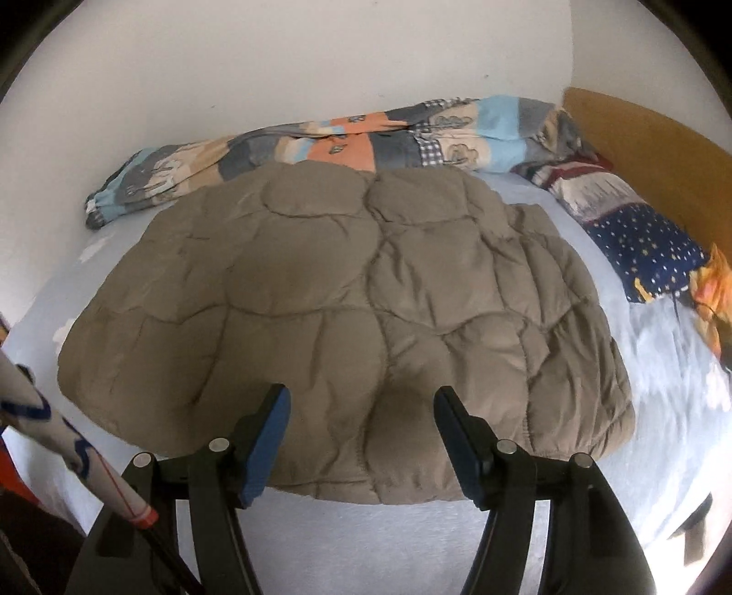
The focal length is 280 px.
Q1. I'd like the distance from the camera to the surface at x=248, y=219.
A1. The camera is 8.5 inches from the surface at x=248, y=219.

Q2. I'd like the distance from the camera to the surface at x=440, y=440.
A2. The camera is 5.1 inches from the surface at x=440, y=440.

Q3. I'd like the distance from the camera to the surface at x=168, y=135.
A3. The camera is 35.7 inches from the surface at x=168, y=135.

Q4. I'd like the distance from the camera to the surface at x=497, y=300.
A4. The camera is 7.0 inches from the surface at x=497, y=300.

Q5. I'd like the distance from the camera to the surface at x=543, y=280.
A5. The camera is 7.8 inches from the surface at x=543, y=280.

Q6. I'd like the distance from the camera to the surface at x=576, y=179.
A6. The camera is 21.5 inches from the surface at x=576, y=179.

